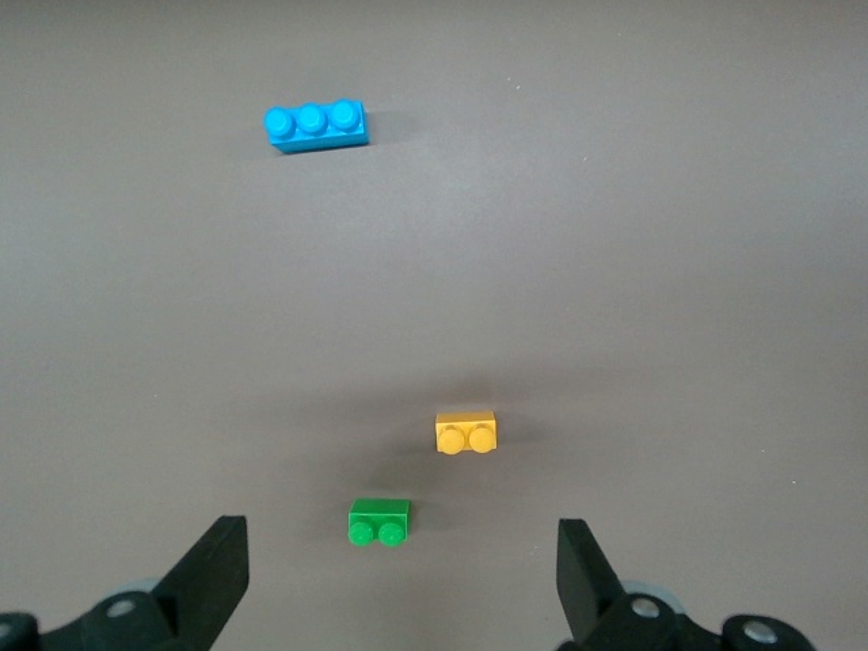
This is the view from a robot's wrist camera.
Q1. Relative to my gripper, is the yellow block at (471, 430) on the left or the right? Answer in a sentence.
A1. The answer is right.

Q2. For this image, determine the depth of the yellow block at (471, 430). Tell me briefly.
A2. 21.9 in, roughly.

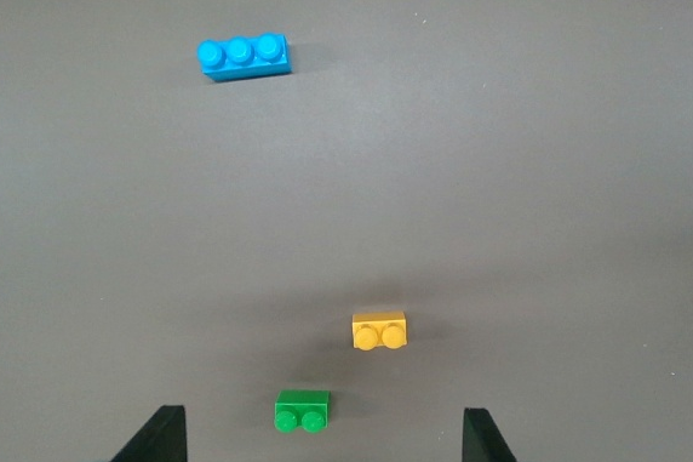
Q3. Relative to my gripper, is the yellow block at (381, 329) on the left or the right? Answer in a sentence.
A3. The answer is right.

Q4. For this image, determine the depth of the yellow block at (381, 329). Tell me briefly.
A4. 21.9 in, roughly.

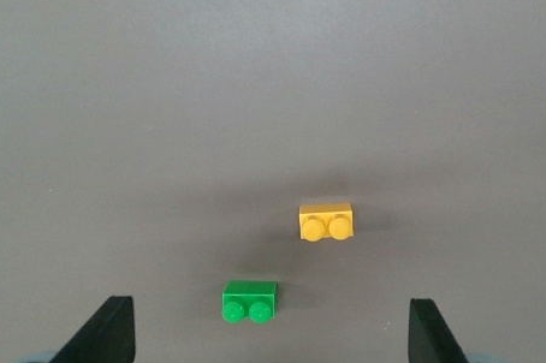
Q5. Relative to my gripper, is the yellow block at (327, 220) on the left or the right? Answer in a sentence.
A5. The answer is right.

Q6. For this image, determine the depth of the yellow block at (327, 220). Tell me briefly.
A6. 21.9 in, roughly.

